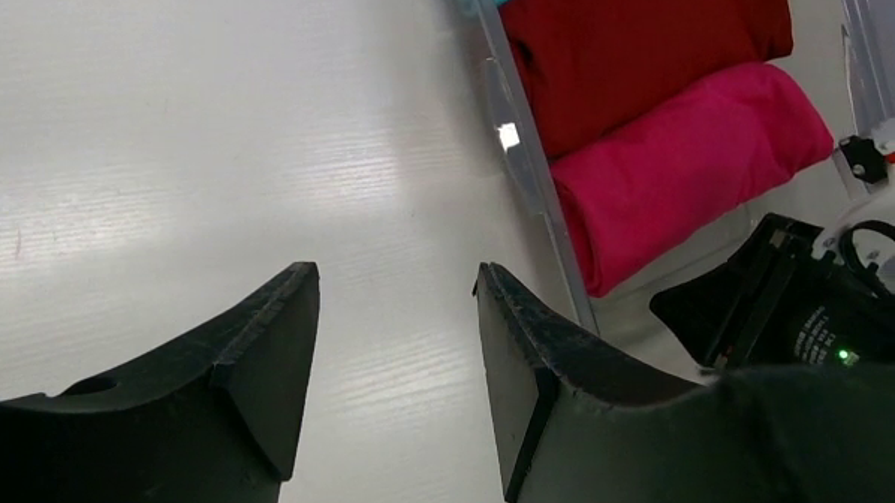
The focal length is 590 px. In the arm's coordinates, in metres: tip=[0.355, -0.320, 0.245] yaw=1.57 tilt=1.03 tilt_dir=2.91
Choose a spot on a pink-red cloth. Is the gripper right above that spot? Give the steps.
Pink-red cloth: at (737, 135)
Going straight down, the gripper lands at: (282, 271)
Error right in the picture ≈ 0.310 m
Error up in the picture ≈ 0.094 m
Picture right, in the arm's axes = (cos(yaw), sin(yaw)) = (cos(1.57), sin(1.57)) = (0.001, 1.000)
Picture up, in the arm's axes = (-sin(yaw), cos(yaw)) = (-1.000, 0.001)
Move = error right × picture right + error up × picture up = 0.310 × (0.001, 1.000) + 0.094 × (-1.000, 0.001) = (-0.094, 0.310) m
New position = tip + move = (0.355, -0.320) + (-0.094, 0.310) = (0.261, -0.010) m
Distance to move = √((-0.094)² + 0.310²) = 0.324 m
Lined up (within 0.02 m)? 0.324 ≥ 0.02, so no
